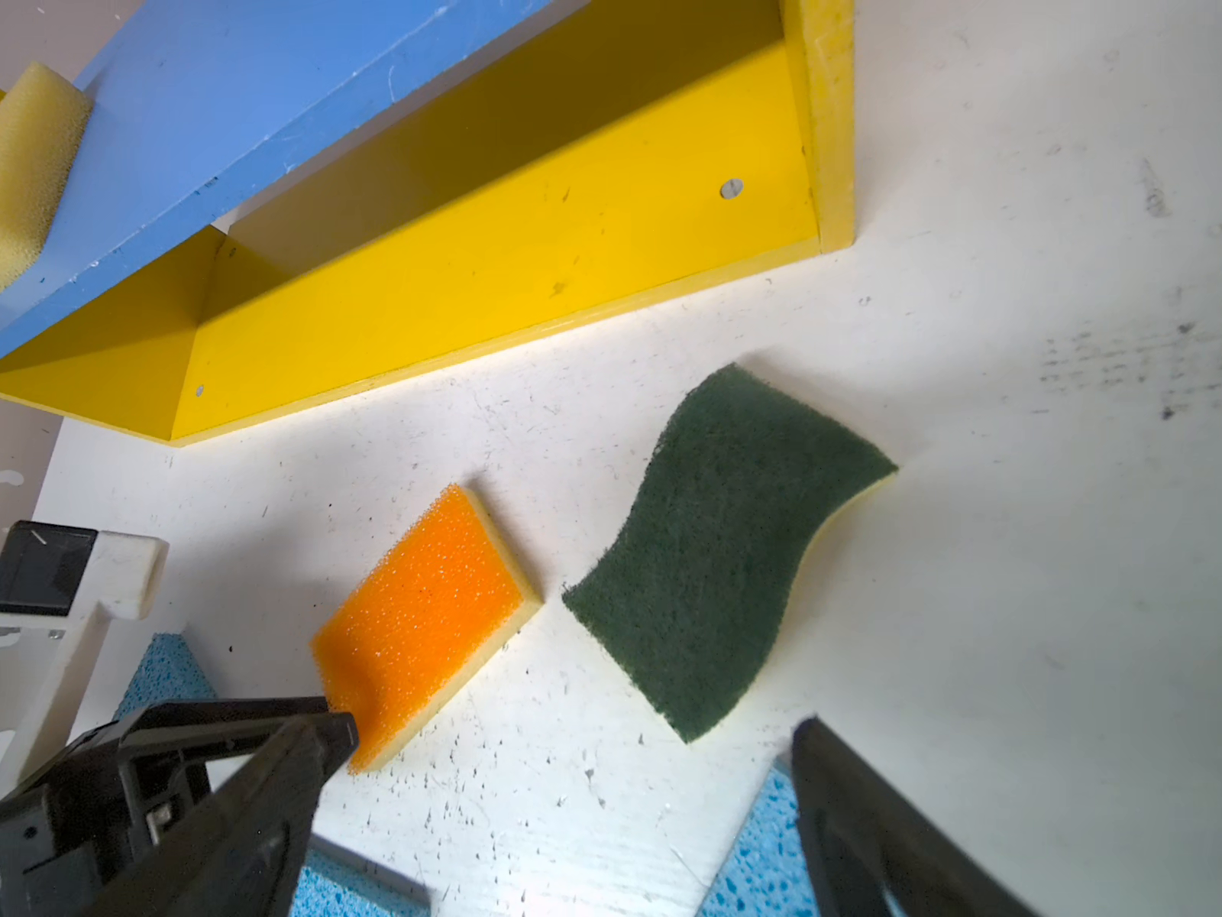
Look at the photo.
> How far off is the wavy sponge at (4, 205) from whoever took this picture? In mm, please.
262 mm
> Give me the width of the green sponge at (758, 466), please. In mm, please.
61 mm
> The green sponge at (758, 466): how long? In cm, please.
10.9 cm
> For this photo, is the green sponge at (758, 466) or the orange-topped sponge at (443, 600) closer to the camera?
The green sponge
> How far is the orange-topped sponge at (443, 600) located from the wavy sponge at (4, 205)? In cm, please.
29.3 cm
